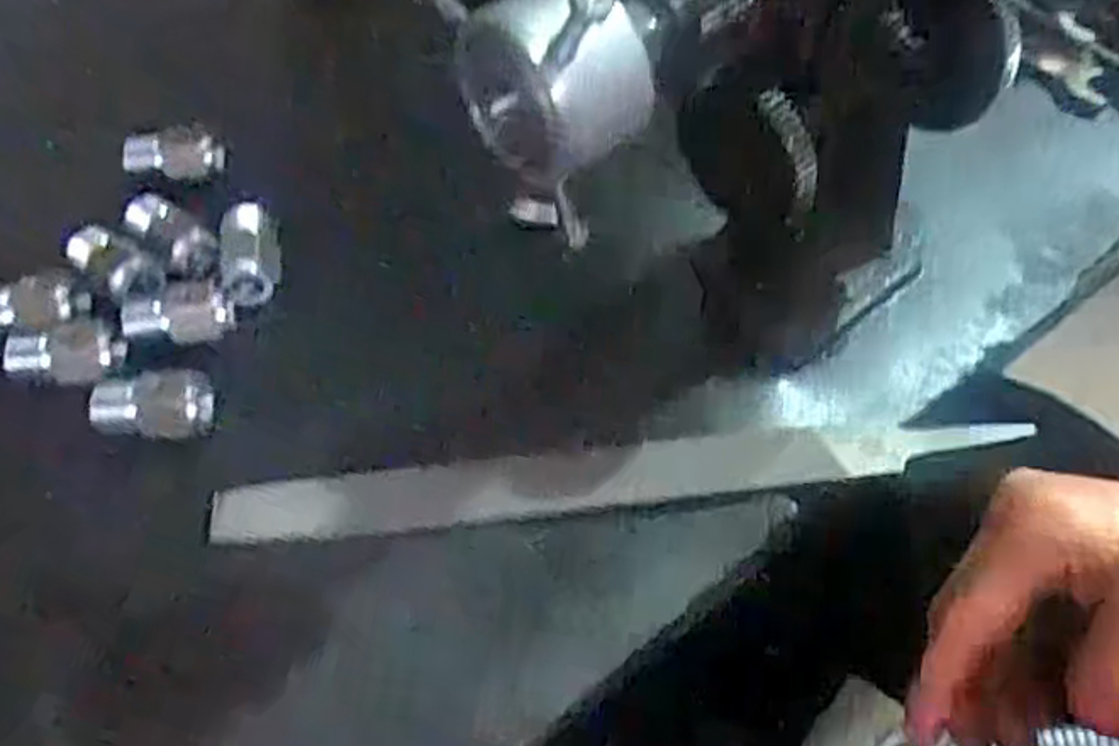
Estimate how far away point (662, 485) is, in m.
0.39
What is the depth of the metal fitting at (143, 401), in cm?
39.2
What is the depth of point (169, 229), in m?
0.44
